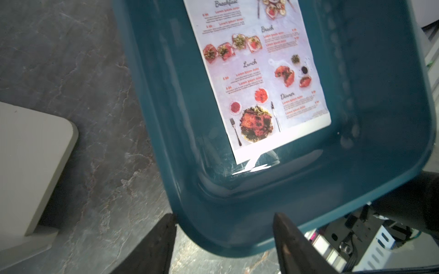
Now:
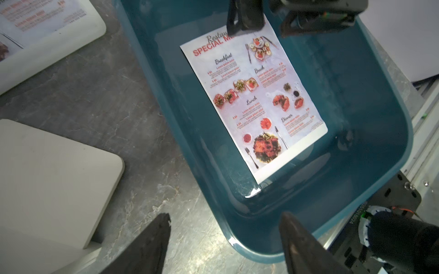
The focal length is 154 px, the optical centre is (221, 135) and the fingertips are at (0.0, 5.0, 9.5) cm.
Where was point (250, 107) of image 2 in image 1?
[246, 71]
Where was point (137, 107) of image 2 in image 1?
[87, 57]
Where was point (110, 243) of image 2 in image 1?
[70, 226]
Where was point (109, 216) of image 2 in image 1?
[65, 195]
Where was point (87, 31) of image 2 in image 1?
out of view
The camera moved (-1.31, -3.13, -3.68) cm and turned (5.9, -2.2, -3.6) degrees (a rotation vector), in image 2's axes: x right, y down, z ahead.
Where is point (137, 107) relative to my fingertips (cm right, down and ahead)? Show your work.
In image 1: (87, 57)
Lens distortion: small
With the camera's turn undone = (87, 57) rotated by (-5.9, 2.2, 3.6) degrees = (107, 71)
Shift in y = 71 − 107 = -36 px
Pixels from centre = 71 − 135 = -64 px
Depth = (focal length × move down − pixels from centre × move ahead) / shift = (154 × (-3.13) − (-64) × (-3.68)) / (-36) = (-482.02 − 235.52) / (-36) = -717.54 / (-36) = 19.9 cm
Right of the camera ≈ -10.8 cm
Down from the camera ≈ -3.3 cm
From the fingertips = (right, down, depth) − fingertips = (-10.8, -3.3, 19.9) − (0.0, 5.0, 9.5) = (-10.8, -8.3, 10.4) cm
Would the fingertips close on that exact spot? no
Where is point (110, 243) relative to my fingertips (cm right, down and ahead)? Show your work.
In image 1: (70, 226)
Lens distortion: small
With the camera's turn undone = (70, 226) rotated by (-5.9, 2.2, 3.6) degrees = (66, 235)
Shift in x = 66 − 110 = -44 px
Pixels from centre = 66 − 221 = -155 px
Depth = (focal length × move right − pixels from centre × move ahead) / shift = (154 × (-1.31) − (-155) × (-3.68)) / (-44) = (-201.74 − 570.4) / (-44) = -772.14 / (-44) = 17.5 cm
Right of the camera ≈ -12.6 cm
Down from the camera ≈ 11.5 cm
From the fingertips = (right, down, depth) − fingertips = (-12.6, 11.5, 17.5) − (0.0, 5.0, 9.5) = (-12.6, 6.5, 8.0) cm
Would the fingertips close on that exact spot? no
